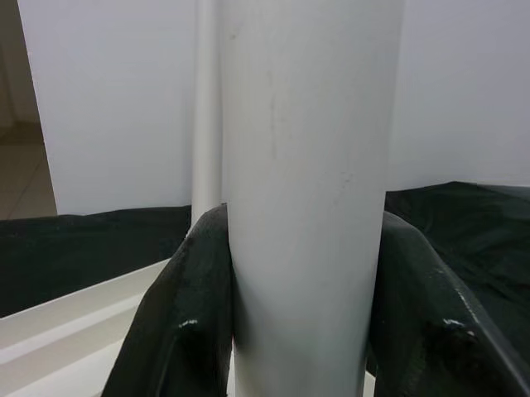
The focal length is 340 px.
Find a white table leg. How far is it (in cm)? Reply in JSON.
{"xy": [305, 166], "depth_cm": 5.8}
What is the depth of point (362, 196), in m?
0.061
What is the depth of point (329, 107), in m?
0.057
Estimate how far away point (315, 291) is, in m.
0.063
